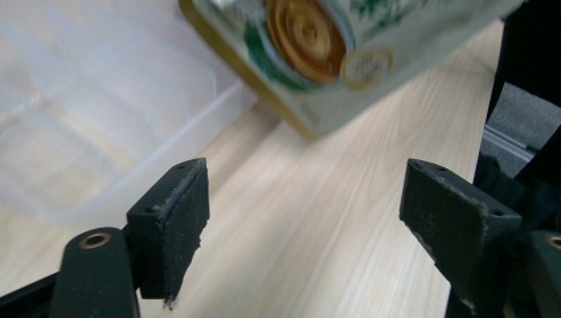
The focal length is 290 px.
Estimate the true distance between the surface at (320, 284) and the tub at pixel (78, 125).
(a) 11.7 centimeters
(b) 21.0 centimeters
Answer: (b) 21.0 centimeters
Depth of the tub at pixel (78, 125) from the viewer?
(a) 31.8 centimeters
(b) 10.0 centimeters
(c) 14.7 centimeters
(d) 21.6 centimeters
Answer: (d) 21.6 centimeters
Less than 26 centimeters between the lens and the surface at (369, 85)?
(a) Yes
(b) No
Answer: (a) Yes
